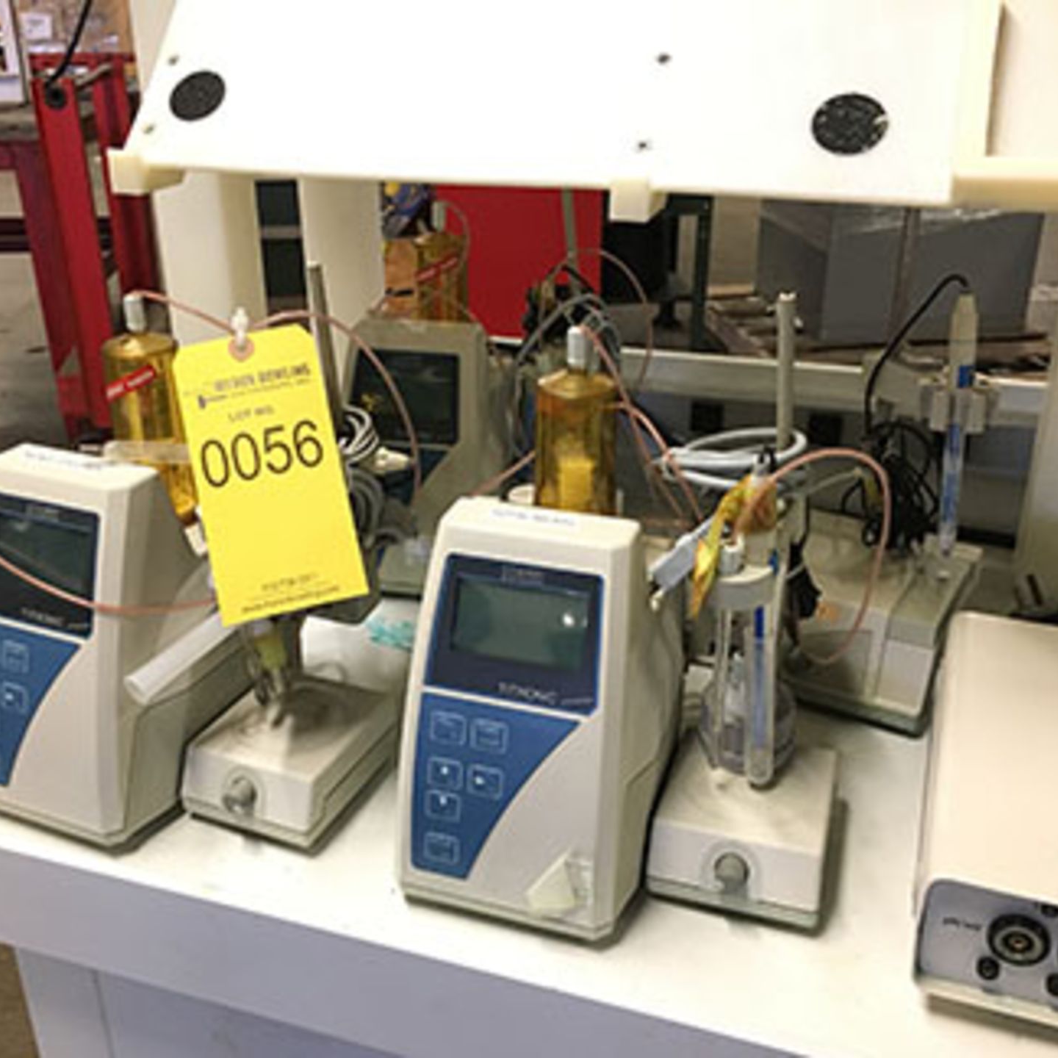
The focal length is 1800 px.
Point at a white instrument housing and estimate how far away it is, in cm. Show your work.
Position in the image: (75, 651)
Edge pixels: (72, 453), (84, 837)
Span in pixels = √((84 − 72)² + (837 − 453)²) = 384 px
Physical span ≈ 21.7 cm
Distance = focal length × physical span / span in pixels = 1800 × 21.7 / 384 = 101.7 cm
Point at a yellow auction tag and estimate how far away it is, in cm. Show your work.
Position in the image: (270, 476)
Edge pixels: (250, 337), (295, 608)
Span in pixels = √((295 − 250)² + (608 − 337)²) = 275 px
Physical span ≈ 14.9 cm
Distance = focal length × physical span / span in pixels = 1800 × 14.9 / 275 = 97.5 cm
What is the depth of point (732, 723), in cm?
100.2
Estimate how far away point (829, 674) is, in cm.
111.5
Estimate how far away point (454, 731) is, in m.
0.946
